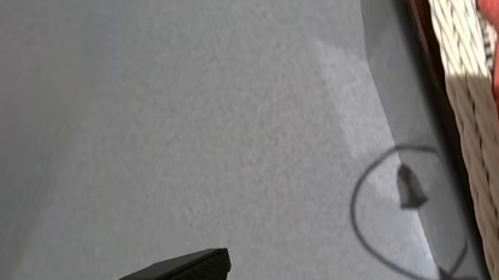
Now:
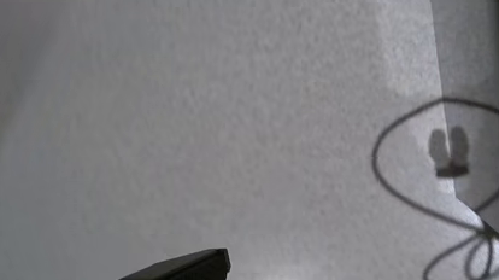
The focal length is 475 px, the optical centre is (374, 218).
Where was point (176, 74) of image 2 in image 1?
[172, 196]
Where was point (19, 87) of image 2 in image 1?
[25, 230]
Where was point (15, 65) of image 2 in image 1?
[20, 211]
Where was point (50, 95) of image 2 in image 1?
[55, 233]
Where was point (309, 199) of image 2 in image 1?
out of view
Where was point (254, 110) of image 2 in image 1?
[247, 216]
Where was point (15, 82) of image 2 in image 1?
[21, 226]
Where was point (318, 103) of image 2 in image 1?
[303, 201]
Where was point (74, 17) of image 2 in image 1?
[73, 162]
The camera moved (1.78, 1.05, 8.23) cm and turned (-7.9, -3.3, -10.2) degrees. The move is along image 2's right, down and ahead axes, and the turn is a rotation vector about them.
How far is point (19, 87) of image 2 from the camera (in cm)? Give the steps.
In image 1: (25, 230)
Lens distortion: too large to triangulate
Depth ~ 66.4 cm
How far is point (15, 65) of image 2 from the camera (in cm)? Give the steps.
In image 1: (20, 211)
Lens distortion: too large to triangulate
Depth ~ 65.9 cm
